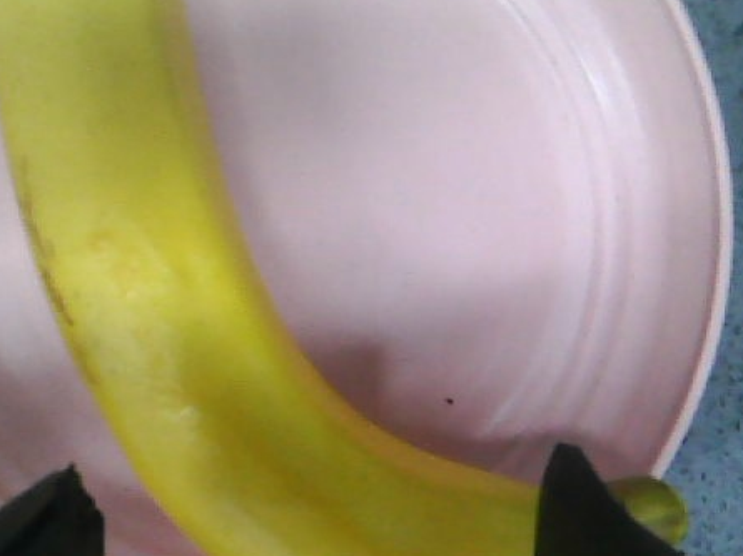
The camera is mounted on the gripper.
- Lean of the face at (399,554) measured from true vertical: 84 degrees
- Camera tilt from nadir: 13 degrees
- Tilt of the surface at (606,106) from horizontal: 27 degrees
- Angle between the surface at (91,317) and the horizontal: 27 degrees
